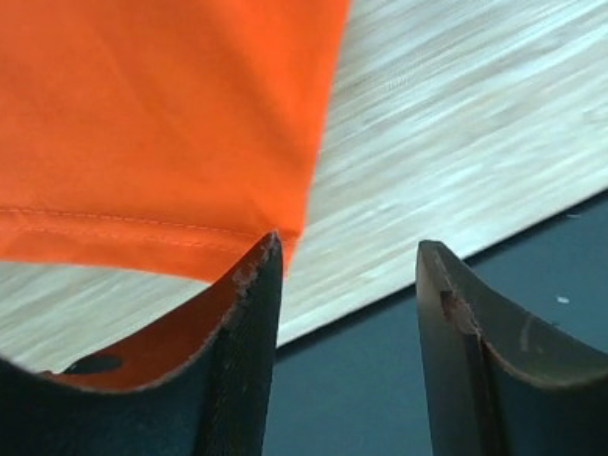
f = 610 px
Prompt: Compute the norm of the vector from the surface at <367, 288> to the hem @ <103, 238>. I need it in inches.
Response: 3.7 inches

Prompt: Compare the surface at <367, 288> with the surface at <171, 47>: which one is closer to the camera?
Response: the surface at <171, 47>

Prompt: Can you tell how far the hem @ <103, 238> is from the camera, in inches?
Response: 8.2 inches

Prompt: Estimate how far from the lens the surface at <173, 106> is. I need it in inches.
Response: 7.3 inches

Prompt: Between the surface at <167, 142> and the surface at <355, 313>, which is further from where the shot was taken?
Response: the surface at <355, 313>

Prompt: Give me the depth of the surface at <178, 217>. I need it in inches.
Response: 8.1 inches

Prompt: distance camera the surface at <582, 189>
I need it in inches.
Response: 8.4 inches

